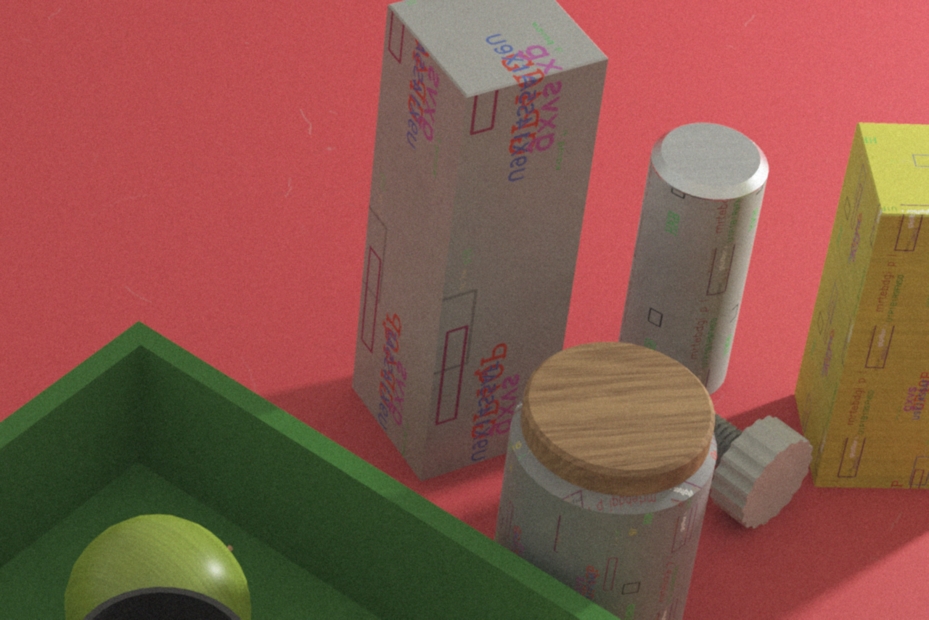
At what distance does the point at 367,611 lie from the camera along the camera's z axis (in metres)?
1.276

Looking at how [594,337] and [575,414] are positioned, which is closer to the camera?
[575,414]

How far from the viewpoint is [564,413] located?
1196mm

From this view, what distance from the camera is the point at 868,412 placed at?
133.0 centimetres

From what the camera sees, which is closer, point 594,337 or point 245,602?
point 245,602

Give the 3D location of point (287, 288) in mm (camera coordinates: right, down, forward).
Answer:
(-86, -10, 1430)

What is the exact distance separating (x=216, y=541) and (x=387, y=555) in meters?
0.080

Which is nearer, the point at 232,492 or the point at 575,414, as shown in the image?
the point at 575,414

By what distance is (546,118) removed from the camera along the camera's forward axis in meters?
1.225

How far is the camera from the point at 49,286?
1.415 m

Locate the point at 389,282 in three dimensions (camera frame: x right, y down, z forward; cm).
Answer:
(-3.3, -1.2, 131.1)

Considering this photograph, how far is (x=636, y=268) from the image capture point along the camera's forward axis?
135.8 centimetres

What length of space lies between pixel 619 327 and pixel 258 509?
23.1 centimetres

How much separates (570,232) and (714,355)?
0.130 meters

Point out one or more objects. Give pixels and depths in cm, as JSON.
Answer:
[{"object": "can", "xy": [694, 247], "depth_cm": 132.4}, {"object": "jar", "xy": [610, 476], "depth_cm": 117.5}]

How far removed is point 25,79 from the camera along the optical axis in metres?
1.531

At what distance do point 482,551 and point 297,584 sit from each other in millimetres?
111

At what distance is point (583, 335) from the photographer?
4.673 ft
